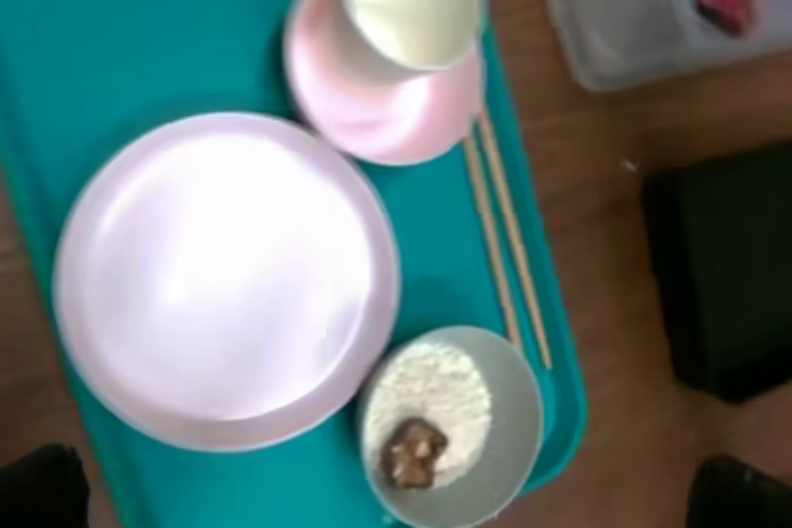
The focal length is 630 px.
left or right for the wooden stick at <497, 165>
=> right
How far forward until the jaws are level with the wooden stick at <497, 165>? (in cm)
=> 34.7
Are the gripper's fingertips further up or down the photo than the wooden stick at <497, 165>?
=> down
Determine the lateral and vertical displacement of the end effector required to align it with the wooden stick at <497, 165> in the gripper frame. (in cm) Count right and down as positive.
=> [7.4, 6.5]
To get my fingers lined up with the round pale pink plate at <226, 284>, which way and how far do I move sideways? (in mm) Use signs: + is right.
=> -93
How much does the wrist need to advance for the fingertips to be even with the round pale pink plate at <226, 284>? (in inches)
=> 9.7
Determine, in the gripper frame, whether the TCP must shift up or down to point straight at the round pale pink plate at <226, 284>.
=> down
